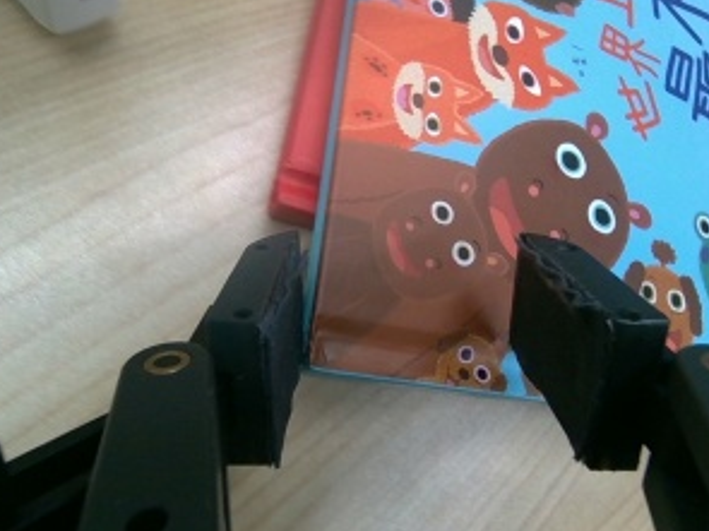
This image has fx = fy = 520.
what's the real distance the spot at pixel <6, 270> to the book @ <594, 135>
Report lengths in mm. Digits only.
137
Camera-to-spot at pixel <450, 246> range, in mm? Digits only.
105
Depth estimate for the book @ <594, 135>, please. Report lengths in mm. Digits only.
133
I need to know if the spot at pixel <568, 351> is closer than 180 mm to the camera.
yes
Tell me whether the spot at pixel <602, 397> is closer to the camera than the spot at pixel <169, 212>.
yes
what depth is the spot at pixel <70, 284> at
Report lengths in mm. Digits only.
103
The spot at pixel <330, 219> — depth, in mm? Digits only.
99
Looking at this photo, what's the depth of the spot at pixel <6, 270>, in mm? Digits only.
100
